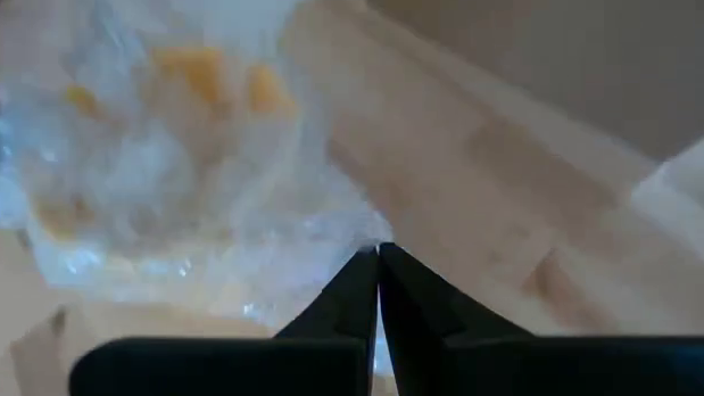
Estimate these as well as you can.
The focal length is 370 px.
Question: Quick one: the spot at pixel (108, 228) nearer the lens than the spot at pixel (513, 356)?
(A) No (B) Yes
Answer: (A)

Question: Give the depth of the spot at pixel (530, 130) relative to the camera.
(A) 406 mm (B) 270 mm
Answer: (B)

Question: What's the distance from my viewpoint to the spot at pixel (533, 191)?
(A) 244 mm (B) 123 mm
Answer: (A)

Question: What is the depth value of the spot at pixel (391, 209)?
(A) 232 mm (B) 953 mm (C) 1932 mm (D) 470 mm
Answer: (A)

